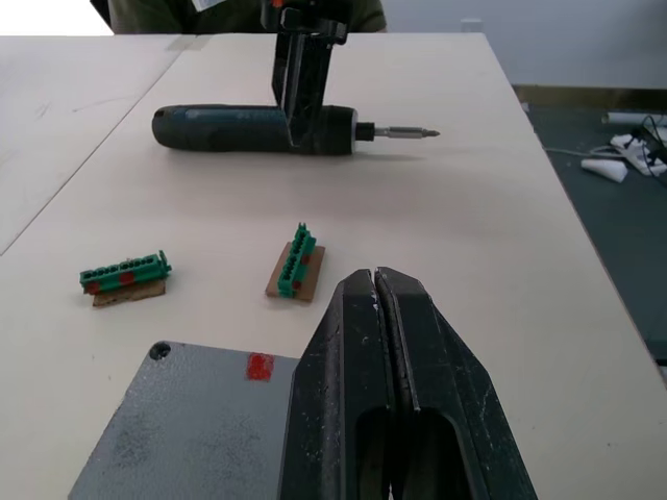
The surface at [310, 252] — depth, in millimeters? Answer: 219
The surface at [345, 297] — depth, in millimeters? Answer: 74
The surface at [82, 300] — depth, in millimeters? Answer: 215
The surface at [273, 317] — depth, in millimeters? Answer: 202
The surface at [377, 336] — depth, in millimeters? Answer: 66
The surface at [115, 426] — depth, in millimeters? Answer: 116
